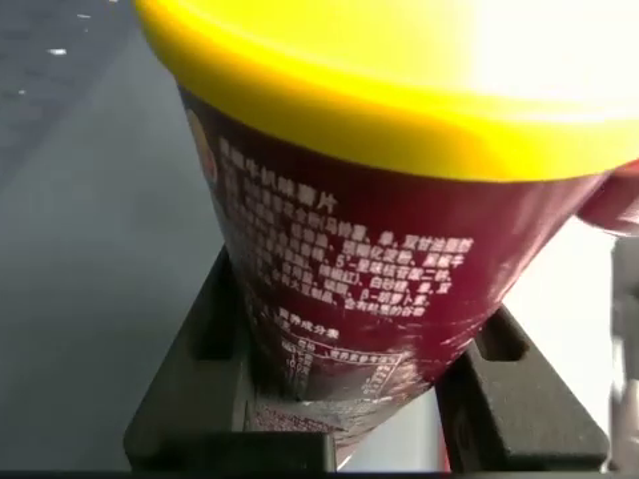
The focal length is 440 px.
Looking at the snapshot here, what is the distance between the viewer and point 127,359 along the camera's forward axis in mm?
214

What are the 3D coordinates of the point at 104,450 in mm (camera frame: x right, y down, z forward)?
(-97, 95, 190)

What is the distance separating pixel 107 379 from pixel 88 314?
1.48 inches

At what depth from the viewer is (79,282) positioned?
232 millimetres

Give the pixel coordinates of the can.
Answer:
(386, 266)

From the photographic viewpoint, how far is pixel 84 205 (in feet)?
0.86

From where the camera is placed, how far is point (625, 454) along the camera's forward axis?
14.81 inches

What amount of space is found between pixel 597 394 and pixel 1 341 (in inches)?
18.93

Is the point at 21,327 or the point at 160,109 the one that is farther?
the point at 160,109

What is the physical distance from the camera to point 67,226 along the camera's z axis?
0.820ft

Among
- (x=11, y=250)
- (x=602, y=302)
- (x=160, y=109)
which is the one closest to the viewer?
(x=11, y=250)

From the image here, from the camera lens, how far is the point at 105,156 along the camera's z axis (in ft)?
0.94

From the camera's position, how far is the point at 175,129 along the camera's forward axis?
1.020ft

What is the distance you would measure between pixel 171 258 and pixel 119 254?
1.15 inches

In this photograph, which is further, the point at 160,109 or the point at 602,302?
the point at 602,302

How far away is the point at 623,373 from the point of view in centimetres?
41.8

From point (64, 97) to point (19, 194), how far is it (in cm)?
9.7

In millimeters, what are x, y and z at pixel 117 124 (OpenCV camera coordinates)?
(-144, -82, 306)
